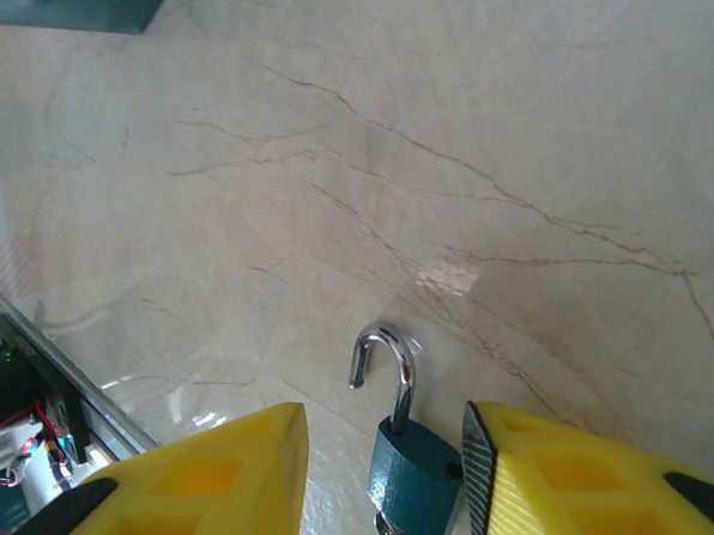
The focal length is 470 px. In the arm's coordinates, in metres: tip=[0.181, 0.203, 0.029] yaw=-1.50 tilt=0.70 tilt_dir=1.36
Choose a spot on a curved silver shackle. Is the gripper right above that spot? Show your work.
Curved silver shackle: at (385, 334)
Where the gripper would land: (445, 378)
Gap right in the image ≈ -0.018 m
Gap up in the image ≈ 0.007 m
Image right, in the arm's axes = (cos(yaw), sin(yaw)) = (cos(-1.50), sin(-1.50)) = (0.071, -0.997)
Image up, in the arm's axes = (-sin(yaw), cos(yaw)) = (0.997, 0.071)
Move = gap right · image right + gap up · image up = -0.018 · (0.071, -0.997) + 0.007 · (0.997, 0.071) = (0.006, 0.018) m
Goal = tip + move = (0.181, 0.203) + (0.006, 0.018) = (0.187, 0.221) m
Length of the move = √(0.006² + 0.018²) = 0.019 m
Lined up (within 0.02 m)? 0.019 < 0.02, so yes
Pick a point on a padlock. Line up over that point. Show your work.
Padlock: at (416, 474)
Where the gripper would land: (445, 378)
Gap right in the image ≈ -0.001 m
Gap up in the image ≈ -0.021 m
Image right, in the arm's axes = (cos(yaw), sin(yaw)) = (cos(-1.50), sin(-1.50)) = (0.071, -0.997)
Image up, in the arm's axes = (-sin(yaw), cos(yaw)) = (0.997, 0.071)
Move = gap right · image right + gap up · image up = -0.001 · (0.071, -0.997) + (-0.021) · (0.997, 0.071) = (-0.021, 0.000) m
Goal = tip + move = (0.181, 0.203) + (-0.021, 0.000) = (0.160, 0.203) m
Length of the move = √((-0.021)² + 0.000²) = 0.021 m
Lined up before the move (within 0.02 m)? 0.021 ≥ 0.02, so no
